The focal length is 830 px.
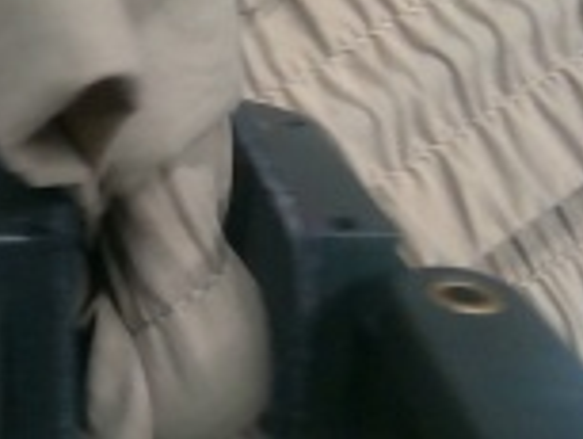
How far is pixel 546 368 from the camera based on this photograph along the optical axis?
7.5 cm

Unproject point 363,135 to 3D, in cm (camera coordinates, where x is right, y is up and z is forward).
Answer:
(1.0, 1.3, 13.3)

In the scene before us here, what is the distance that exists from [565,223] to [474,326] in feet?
0.321

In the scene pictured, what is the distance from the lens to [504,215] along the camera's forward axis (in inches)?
5.65

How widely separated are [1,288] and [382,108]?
0.077 meters

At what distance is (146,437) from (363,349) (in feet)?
0.082

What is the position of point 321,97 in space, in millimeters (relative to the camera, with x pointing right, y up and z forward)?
(4, 19, 133)

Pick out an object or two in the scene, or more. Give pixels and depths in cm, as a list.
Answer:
- tan cloth (177, 326): 8.9 cm

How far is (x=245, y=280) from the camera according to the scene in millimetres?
94

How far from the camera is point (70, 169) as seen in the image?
0.082 meters

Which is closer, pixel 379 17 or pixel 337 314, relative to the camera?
pixel 337 314

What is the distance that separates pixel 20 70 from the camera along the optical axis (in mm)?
75

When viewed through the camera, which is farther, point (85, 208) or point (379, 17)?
point (379, 17)

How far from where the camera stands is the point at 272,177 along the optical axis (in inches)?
3.63

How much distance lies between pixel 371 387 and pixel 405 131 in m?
0.065

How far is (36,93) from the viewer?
76 millimetres

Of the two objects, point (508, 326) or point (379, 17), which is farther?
point (379, 17)

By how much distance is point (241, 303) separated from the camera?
93 millimetres
